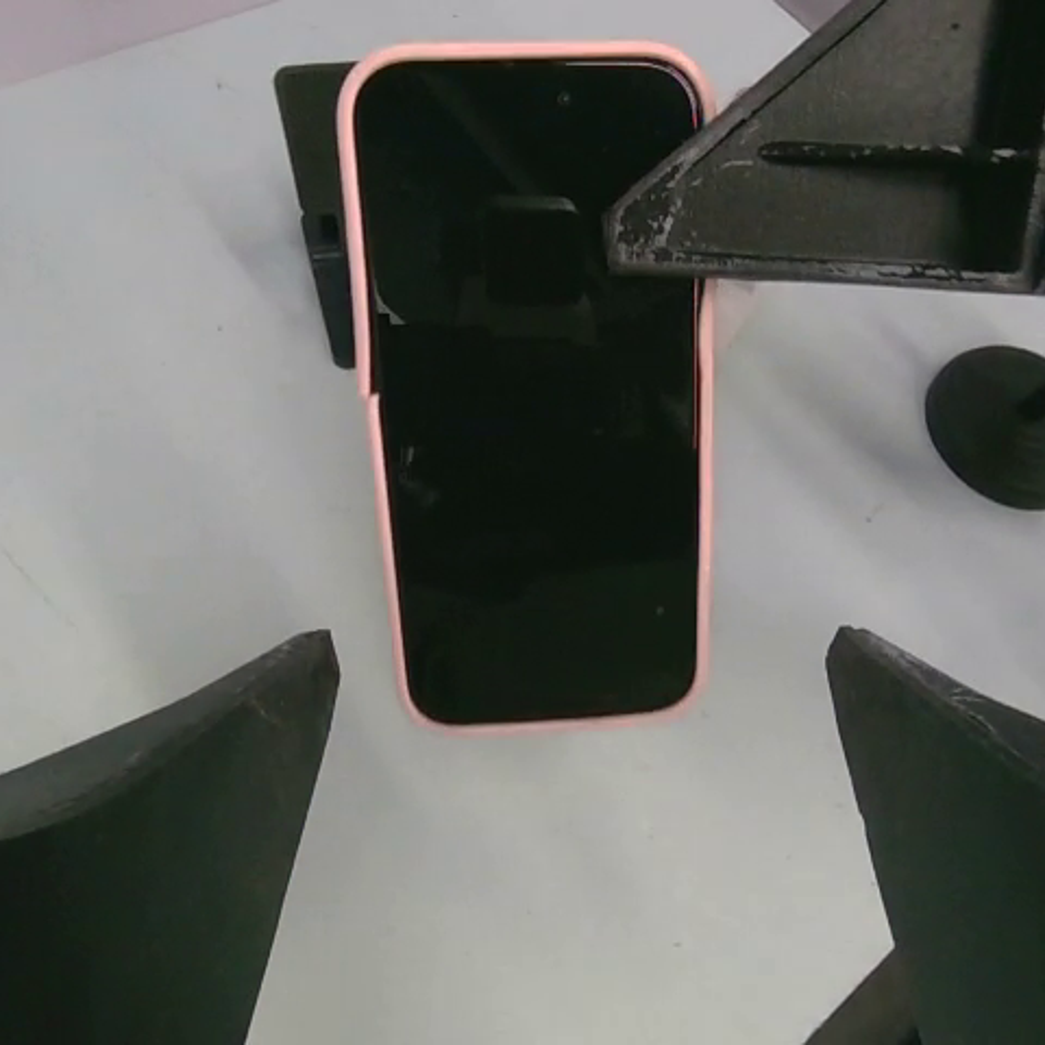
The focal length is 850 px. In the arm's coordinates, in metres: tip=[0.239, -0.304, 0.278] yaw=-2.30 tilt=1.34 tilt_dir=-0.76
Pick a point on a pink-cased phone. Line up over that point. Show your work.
Pink-cased phone: at (630, 53)
Spot straight below the gripper: (545, 719)
Offset right in the picture ≈ 0.006 m
Offset up in the picture ≈ 0.112 m
Picture right, in the arm's axes = (cos(yaw), sin(yaw)) = (cos(-2.30), sin(-2.30)) = (-0.666, -0.746)
Picture up, in the arm's axes = (-sin(yaw), cos(yaw)) = (0.746, -0.666)
Move = offset right × picture right + offset up × picture up = 0.006 × (-0.666, -0.746) + 0.112 × (0.746, -0.666) = (0.080, -0.079) m
New position = tip + move = (0.239, -0.304) + (0.080, -0.079) = (0.319, -0.383) m
Length of the move = √(0.080² + (-0.079)²) = 0.112 m
Lined up already (within 0.02 m)? 0.112 ≥ 0.02, so no
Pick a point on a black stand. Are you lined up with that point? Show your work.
Black stand: at (1002, 434)
Spot straight below the gripper: (545, 719)
Offset right in the picture ≈ 0.283 m
Offset up in the picture ≈ 0.221 m
Picture right, in the arm's axes = (cos(yaw), sin(yaw)) = (cos(-2.30), sin(-2.30)) = (-0.666, -0.746)
Picture up, in the arm's axes = (-sin(yaw), cos(yaw)) = (0.746, -0.666)
Move = offset right × picture right + offset up × picture up = 0.283 × (-0.666, -0.746) + 0.221 × (0.746, -0.666) = (-0.024, -0.358) m
New position = tip + move = (0.239, -0.304) + (-0.024, -0.358) = (0.215, -0.662) m
Length of the move = √((-0.024)² + (-0.358)²) = 0.359 m
Lined up (within 0.02 m)? 0.359 ≥ 0.02, so no
